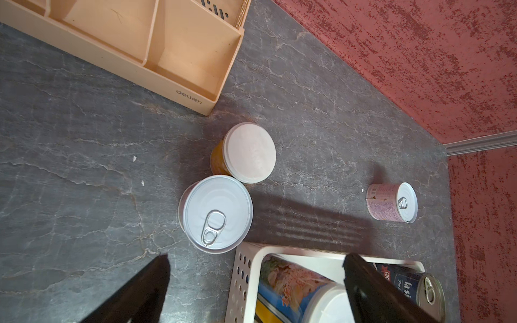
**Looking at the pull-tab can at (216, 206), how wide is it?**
roughly 7.6 cm

